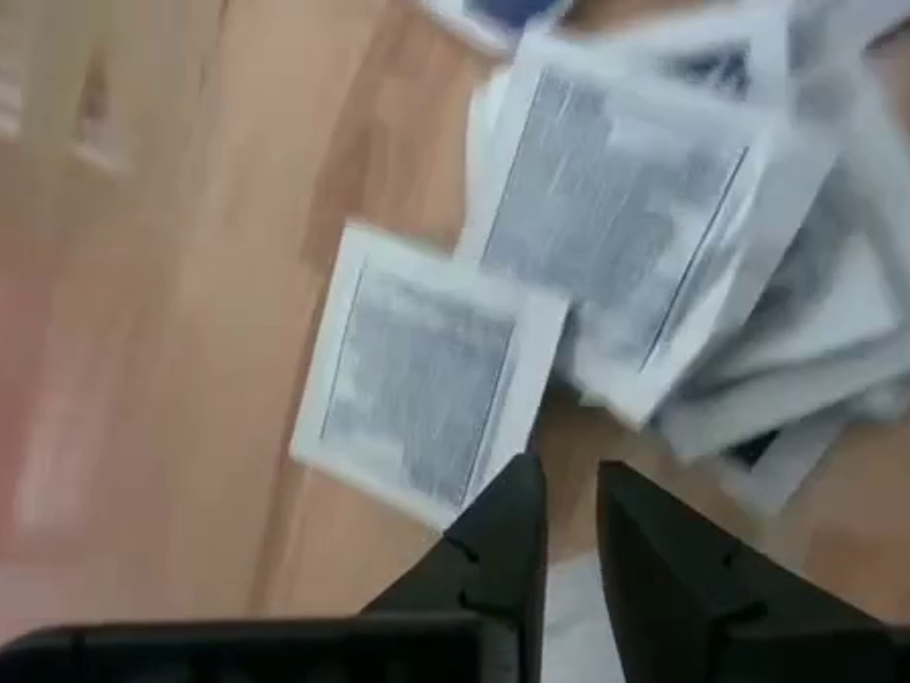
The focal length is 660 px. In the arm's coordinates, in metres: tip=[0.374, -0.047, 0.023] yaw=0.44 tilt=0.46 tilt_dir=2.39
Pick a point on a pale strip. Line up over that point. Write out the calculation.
Pale strip: at (567, 623)
Where the gripper would land: (581, 479)
Offset right in the image ≈ -0.003 m
Offset up in the image ≈ -0.025 m
Image right, in the arm's axes = (cos(yaw), sin(yaw)) = (cos(0.44), sin(0.44)) = (0.905, 0.426)
Image up, in the arm's axes = (-sin(yaw), cos(yaw)) = (-0.426, 0.905)
Move = offset right * image right + offset up * image up = -0.003 * (0.905, 0.426) + (-0.025) * (-0.426, 0.905) = (0.008, -0.024) m
Goal = tip + move = (0.374, -0.047) + (0.008, -0.024) = (0.382, -0.071) m
Distance to move = sqrt(0.008^2 + (-0.024)^2) = 0.025 m
Already lined up (within 0.02 m)? 0.025 >= 0.02, so no
